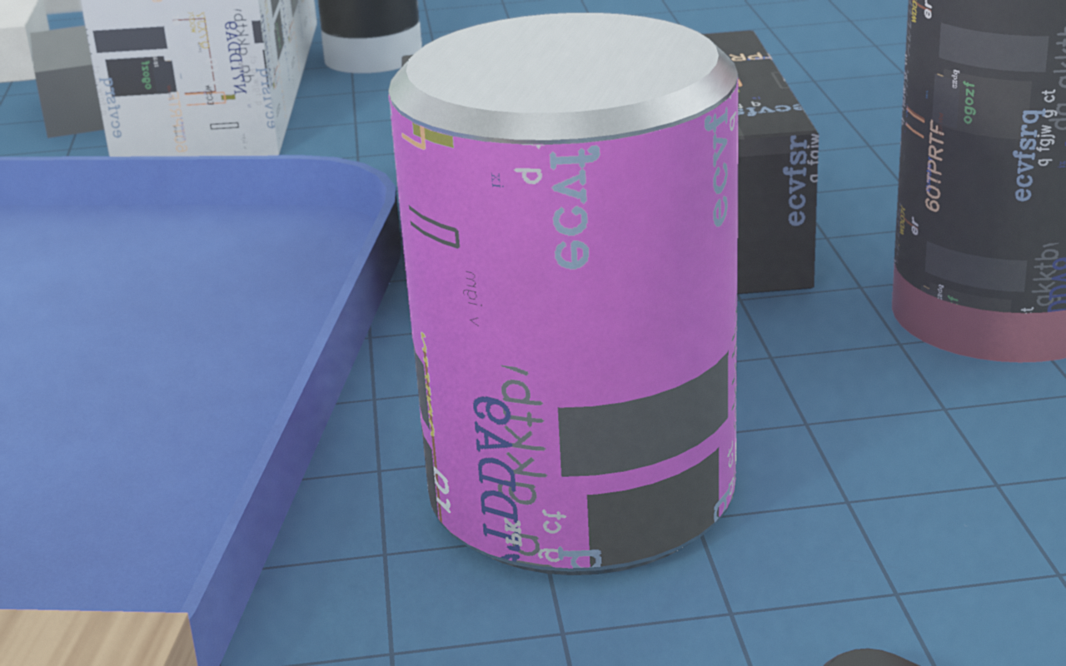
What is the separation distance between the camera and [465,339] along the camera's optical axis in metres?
0.344

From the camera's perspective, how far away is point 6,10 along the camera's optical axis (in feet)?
2.357

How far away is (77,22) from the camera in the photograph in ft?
2.569

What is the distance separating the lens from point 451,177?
0.327 meters

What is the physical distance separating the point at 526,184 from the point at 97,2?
31.5cm

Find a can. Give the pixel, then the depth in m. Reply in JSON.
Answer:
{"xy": [572, 285], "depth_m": 0.329}

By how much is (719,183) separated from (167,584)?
0.499 ft

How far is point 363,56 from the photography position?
0.688 m

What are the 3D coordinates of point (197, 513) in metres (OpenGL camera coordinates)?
(-0.081, -0.043, -0.392)

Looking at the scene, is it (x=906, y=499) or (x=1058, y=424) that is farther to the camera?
(x=1058, y=424)

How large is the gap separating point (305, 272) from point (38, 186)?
0.121m

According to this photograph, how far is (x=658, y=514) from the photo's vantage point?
0.359 meters

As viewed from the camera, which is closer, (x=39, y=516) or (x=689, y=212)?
(x=689, y=212)

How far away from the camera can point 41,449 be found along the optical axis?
42.3cm

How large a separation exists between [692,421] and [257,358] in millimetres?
155

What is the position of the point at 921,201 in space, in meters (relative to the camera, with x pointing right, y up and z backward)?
(0.105, 0.036, -0.440)

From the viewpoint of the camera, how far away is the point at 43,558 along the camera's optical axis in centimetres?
37.9
